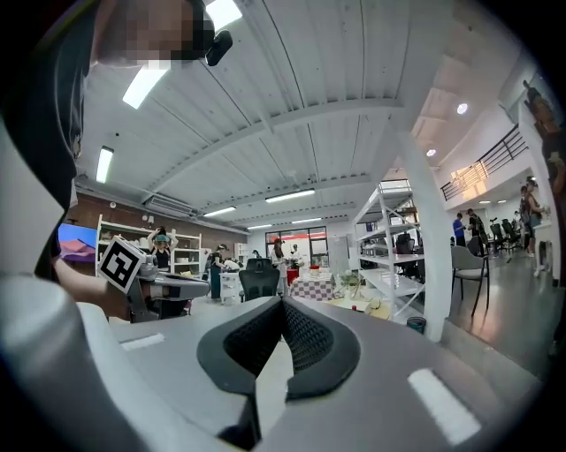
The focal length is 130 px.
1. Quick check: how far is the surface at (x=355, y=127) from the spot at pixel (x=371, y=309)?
2.28 m
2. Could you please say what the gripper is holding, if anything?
Nothing; it appears empty.
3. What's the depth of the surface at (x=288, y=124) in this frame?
1.36 m
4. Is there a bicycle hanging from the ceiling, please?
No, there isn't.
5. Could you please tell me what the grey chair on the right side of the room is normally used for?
It is normally used for sitting on.
